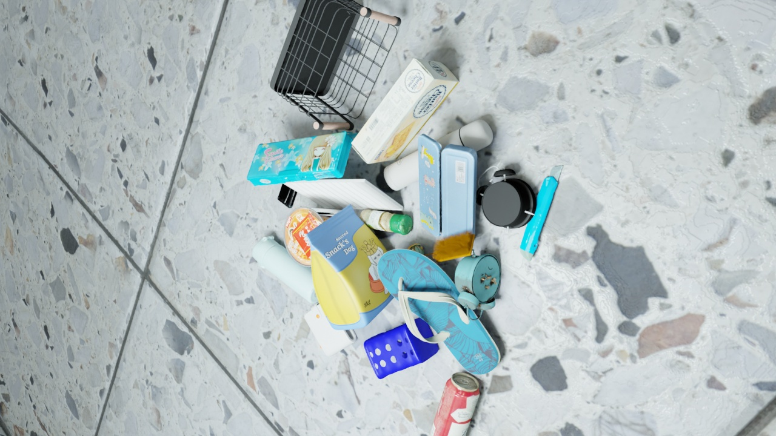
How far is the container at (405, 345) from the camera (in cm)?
112.0
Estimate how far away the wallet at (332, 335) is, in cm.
126.8
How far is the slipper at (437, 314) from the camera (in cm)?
102.8
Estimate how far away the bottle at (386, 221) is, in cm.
113.0
